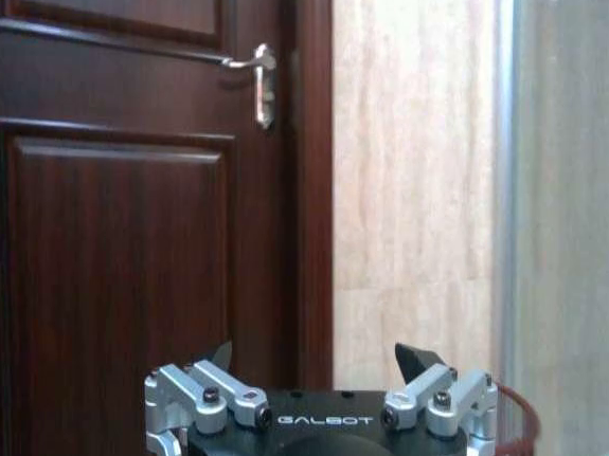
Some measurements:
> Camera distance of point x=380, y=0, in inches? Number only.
31.5
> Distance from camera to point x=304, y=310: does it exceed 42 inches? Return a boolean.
False
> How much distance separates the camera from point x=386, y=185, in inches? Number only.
31.7
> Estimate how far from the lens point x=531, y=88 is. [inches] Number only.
37.2
